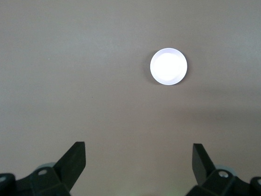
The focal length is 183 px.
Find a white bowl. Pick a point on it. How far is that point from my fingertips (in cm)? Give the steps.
Where the fingertips would meet: pixel (139, 154), depth ≈ 16.4 cm
White bowl: pixel (168, 67), depth ≈ 63.2 cm
Forward = object depth - fingertip depth = 63.2 - 16.4 = 46.8 cm
Right of the fingertips ≈ 7.1 cm
Down from the fingertips ≈ -12.5 cm
Straight-line distance = sqrt(forward^2 + right^2 + down^2) = sqrt(46.8^2 + 7.1^2 + (-12.5)^2) = 49.0 cm
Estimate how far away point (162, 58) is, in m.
0.629
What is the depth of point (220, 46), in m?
0.616
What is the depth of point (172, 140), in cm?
66.4
